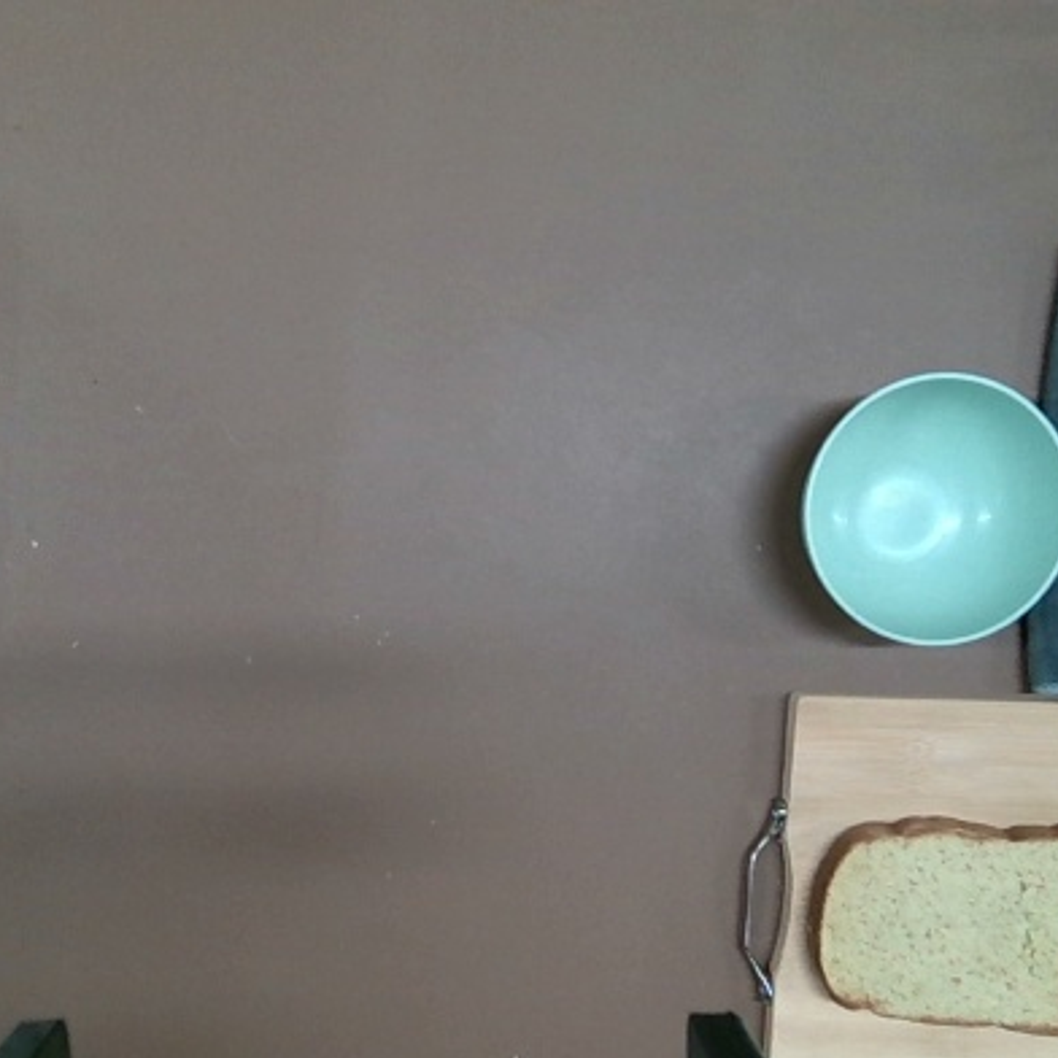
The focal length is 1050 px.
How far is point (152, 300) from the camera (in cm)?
56.2
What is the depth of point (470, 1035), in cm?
59.7
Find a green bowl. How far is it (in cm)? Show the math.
Location: (940, 492)
Opposite edges: (939, 373), (939, 643)
Size in pixels = 643 − 373 = 270 px
Real size ≈ 13.3 cm
Distance from the camera = focal length × real size ÷ size in pixels = 1050 × 13.3 ÷ 270 = 51.7 cm
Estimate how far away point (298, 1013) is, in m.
0.599
